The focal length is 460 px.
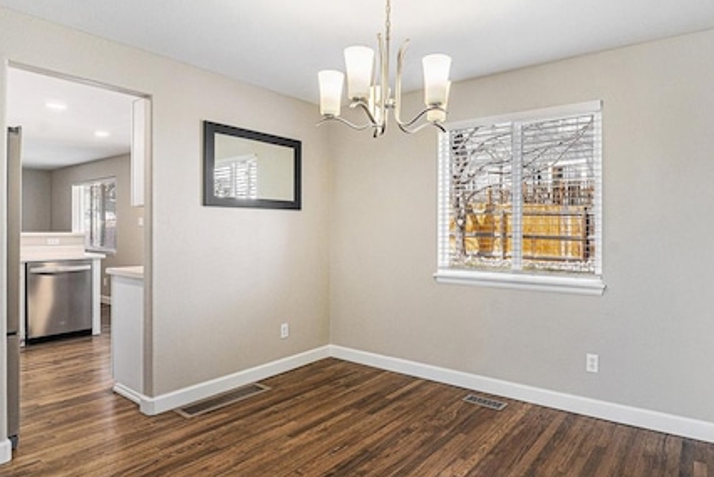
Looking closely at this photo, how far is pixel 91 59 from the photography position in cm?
292

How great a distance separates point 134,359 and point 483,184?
2.94 metres

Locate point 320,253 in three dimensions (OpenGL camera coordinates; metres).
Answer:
(-0.33, -0.14, -4.51)

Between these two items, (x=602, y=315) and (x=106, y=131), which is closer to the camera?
(x=602, y=315)

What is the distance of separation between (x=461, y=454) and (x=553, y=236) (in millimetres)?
1643

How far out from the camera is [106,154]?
774 centimetres

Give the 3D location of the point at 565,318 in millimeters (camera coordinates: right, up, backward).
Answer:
(1470, -557, -3161)

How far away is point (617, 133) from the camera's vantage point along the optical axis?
9.54ft

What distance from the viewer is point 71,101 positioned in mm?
4604

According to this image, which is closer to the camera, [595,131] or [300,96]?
[595,131]

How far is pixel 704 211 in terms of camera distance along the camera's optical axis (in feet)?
8.59

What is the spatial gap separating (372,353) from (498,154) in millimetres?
2093

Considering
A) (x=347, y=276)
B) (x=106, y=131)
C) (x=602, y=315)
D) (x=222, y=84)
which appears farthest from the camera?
(x=106, y=131)

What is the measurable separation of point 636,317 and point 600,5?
6.23 feet

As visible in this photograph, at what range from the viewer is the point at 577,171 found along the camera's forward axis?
3.16m

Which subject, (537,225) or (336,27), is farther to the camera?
(537,225)

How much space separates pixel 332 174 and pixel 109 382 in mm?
2603

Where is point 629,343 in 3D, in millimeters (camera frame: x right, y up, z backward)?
(1772, -679, -2906)

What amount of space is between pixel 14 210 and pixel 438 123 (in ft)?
7.99

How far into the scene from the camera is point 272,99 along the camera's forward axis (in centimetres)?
402

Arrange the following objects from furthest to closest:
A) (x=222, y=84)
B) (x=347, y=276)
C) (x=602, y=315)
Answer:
(x=347, y=276) → (x=222, y=84) → (x=602, y=315)

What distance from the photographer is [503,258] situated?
358 cm

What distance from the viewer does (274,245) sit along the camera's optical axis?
408cm
